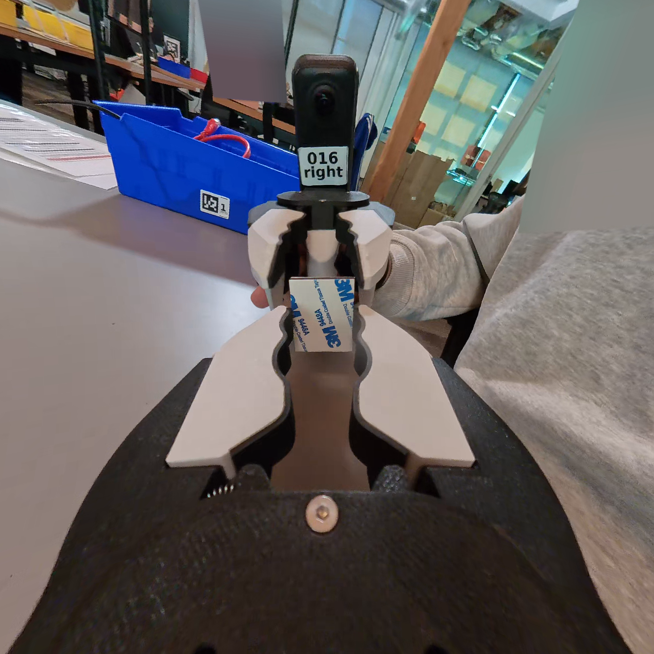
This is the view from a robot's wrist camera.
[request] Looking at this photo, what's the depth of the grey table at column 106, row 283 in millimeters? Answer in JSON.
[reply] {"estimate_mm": 245}
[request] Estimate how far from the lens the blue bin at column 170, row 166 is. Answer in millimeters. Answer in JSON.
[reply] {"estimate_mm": 358}
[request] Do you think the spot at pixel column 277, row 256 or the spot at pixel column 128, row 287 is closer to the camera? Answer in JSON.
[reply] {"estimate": "spot at pixel column 277, row 256"}
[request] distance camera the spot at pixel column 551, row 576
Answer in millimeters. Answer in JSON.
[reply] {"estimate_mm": 46}
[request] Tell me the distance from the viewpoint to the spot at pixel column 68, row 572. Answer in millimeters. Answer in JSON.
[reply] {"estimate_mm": 46}
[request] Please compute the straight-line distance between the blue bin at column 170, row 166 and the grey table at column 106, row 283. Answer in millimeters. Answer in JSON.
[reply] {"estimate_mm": 204}
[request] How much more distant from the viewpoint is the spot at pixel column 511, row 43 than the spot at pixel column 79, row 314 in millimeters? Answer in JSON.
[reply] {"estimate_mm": 3806}
